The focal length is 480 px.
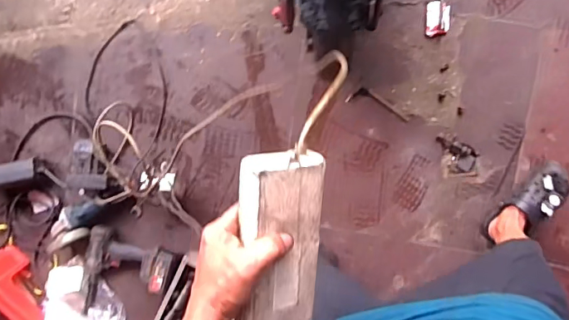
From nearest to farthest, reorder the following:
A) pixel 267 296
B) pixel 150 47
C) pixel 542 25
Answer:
pixel 267 296 → pixel 542 25 → pixel 150 47

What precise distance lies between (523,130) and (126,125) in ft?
3.501

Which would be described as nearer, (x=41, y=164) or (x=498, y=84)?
(x=498, y=84)

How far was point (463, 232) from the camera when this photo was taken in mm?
1270

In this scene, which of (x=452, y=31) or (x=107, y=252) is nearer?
(x=452, y=31)

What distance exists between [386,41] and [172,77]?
59.4 cm

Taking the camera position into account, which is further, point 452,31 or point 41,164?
point 41,164

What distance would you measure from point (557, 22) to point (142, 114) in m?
1.122

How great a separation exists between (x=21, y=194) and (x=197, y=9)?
754mm

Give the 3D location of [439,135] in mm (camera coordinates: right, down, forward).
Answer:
(410, -64, 1252)

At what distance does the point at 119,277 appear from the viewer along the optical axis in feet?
4.709

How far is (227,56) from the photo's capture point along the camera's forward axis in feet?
4.295

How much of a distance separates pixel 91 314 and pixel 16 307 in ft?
0.641

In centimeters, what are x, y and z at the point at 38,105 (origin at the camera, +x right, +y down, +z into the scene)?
(-71.7, -15.9, 141.3)

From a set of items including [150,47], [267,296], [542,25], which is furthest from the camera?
[150,47]

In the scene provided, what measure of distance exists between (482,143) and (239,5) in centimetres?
74.5

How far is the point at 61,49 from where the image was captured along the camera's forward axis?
139.0 centimetres

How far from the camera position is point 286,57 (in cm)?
128.2

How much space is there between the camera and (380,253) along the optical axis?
132.3cm

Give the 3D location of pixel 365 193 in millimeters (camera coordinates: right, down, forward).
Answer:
(223, 90, 1304)

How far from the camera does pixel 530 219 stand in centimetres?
112.3

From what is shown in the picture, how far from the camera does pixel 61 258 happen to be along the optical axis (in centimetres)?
145.5

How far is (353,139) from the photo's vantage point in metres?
1.283
